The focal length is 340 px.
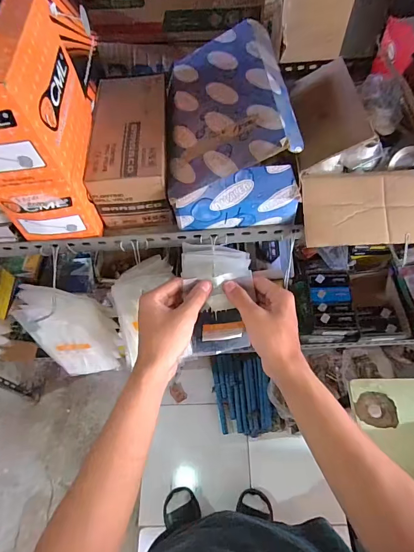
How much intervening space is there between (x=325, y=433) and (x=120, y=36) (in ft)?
2.710

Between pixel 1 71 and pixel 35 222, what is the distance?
213mm

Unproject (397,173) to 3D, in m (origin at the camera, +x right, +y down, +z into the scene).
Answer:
(0.279, -0.150, 0.504)

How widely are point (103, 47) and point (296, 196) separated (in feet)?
1.867

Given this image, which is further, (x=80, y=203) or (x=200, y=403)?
(x=200, y=403)

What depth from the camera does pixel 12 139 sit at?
36.1 cm

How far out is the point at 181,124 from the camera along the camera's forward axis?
0.514 metres

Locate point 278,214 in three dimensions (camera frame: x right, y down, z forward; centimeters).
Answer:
(10.4, -9.0, 50.4)

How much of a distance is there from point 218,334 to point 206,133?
0.938ft

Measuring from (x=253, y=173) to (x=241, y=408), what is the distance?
1.114 meters

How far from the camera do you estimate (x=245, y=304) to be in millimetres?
426

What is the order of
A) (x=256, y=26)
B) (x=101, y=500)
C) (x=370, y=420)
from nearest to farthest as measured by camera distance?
(x=101, y=500), (x=256, y=26), (x=370, y=420)

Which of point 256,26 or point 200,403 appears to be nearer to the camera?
point 256,26

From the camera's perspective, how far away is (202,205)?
48.7cm

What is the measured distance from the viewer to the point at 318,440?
381 mm

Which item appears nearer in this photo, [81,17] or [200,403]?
[81,17]

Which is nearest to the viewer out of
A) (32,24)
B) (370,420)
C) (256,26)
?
(32,24)

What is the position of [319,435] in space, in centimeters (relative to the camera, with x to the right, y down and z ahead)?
(12.5, 17.5, 38.0)

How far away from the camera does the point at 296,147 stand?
423 millimetres

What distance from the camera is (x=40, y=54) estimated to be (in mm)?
380

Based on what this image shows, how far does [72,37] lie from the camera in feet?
1.543

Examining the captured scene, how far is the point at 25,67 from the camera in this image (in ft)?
1.133

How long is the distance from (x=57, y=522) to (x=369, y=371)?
1285 mm
